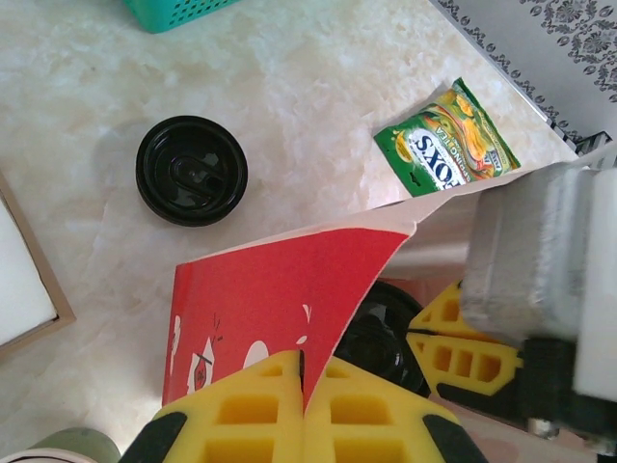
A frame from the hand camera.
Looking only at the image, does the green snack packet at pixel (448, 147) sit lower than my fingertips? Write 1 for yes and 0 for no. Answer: 0
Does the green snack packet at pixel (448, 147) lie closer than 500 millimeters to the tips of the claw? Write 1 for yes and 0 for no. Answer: 1
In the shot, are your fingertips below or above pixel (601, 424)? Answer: above
